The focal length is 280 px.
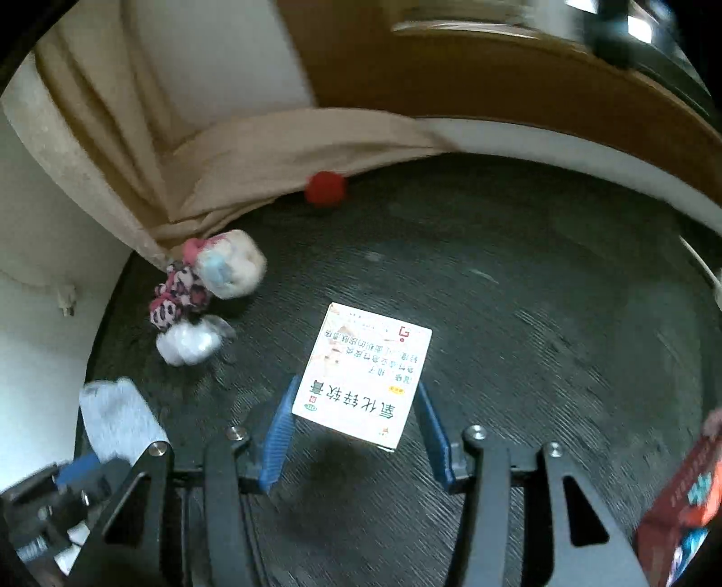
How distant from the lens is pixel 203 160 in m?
0.264

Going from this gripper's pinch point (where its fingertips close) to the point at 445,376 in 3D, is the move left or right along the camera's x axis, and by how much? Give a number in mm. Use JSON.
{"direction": "right", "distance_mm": 61}

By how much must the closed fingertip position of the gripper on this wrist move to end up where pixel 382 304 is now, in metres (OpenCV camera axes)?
(0.020, -0.039, 0.086)

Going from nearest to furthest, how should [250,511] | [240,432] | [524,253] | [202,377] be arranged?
[240,432], [250,511], [524,253], [202,377]

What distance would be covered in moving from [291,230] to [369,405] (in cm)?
22.5

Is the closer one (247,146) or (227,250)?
(227,250)

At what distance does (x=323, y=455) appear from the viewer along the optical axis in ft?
0.580

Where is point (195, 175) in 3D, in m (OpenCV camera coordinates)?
(-0.195, -0.161, 0.267)

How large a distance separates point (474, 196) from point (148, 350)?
0.402 meters

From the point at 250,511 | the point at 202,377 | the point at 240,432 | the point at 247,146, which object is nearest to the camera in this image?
the point at 240,432

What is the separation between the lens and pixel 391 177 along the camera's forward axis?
274 mm

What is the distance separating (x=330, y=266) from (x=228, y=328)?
113 mm

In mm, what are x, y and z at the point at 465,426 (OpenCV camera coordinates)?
(36, 39, 79)

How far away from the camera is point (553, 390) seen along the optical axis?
0.503ft

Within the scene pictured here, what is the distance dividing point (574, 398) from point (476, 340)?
0.300 ft

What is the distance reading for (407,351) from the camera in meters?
0.104

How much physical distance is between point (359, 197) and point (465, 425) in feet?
0.813

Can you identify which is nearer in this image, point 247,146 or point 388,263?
point 388,263

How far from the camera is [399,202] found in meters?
0.255

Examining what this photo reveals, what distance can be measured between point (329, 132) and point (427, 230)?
0.149m

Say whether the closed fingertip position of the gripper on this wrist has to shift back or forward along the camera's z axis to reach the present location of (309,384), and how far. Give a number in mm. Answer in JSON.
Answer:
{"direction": "back", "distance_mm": 25}

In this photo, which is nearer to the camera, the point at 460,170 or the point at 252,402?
the point at 252,402

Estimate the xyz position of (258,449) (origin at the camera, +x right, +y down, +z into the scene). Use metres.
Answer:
(-0.029, 0.042, 0.071)

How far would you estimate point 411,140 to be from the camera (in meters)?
0.260

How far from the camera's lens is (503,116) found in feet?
0.700

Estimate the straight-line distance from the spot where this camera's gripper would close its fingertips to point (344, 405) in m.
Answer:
0.031

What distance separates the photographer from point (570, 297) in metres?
0.175
